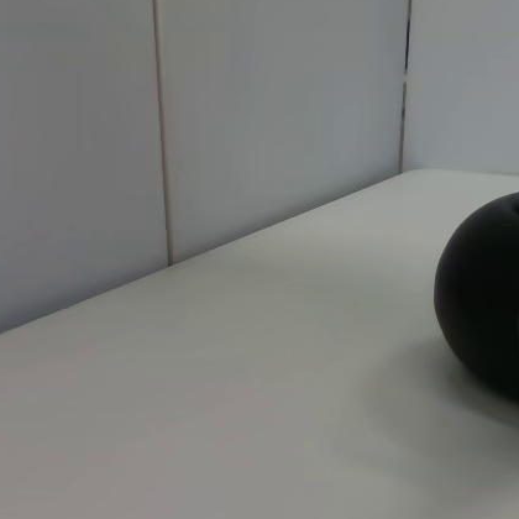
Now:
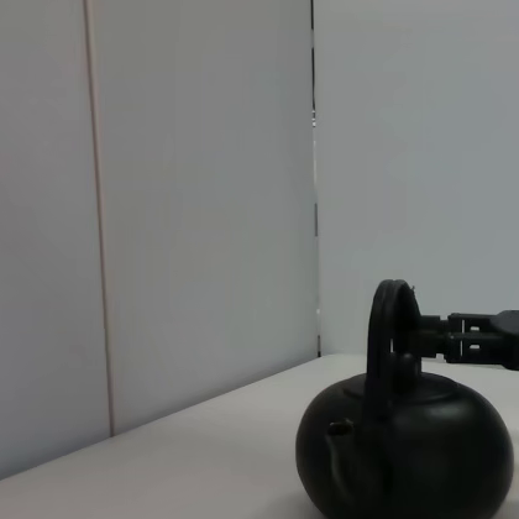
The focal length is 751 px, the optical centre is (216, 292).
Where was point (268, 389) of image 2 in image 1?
[350, 211]
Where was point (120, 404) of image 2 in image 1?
[180, 228]
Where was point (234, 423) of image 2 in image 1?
[318, 251]
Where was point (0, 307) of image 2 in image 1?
[30, 97]
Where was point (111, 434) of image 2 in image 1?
[170, 262]
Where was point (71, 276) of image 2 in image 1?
[118, 58]
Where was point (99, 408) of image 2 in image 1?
[156, 232]
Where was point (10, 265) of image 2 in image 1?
[39, 38]
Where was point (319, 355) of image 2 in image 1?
[400, 170]
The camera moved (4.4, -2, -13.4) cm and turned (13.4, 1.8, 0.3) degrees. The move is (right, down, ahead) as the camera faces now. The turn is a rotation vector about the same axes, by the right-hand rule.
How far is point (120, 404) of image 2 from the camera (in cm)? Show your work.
Same point in image 1: (180, 228)
Lens distortion: small
With the camera's turn undone = (180, 228) rotated by (-13.4, -1.8, -0.3) degrees = (156, 405)
Disparity in x = 156 - 120 = 36 px
Pixels from centre = 156 - 216 = -60 px
Depth = (focal length * move right - pixels from centre * move ahead) / disparity = (751 * 4.4 - (-60) * (-13.4)) / 36 = (3304.4 - 804) / 36 = 2500.4 / 36 = 69.5 cm
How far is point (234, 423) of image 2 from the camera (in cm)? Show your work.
Same point in image 1: (318, 251)
Lens distortion: small
With the camera's turn undone = (318, 251) rotated by (-13.4, -1.8, -0.3) degrees = (296, 427)
Disparity in x = 296 - 234 = 62 px
Pixels from centre = 296 - 216 = 80 px
Depth = (focal length * move right - pixels from centre * move ahead) / disparity = (751 * 4.4 - 80 * (-13.4)) / 62 = (3304.4 - (-1072)) / 62 = 4376.4 / 62 = 70.6 cm
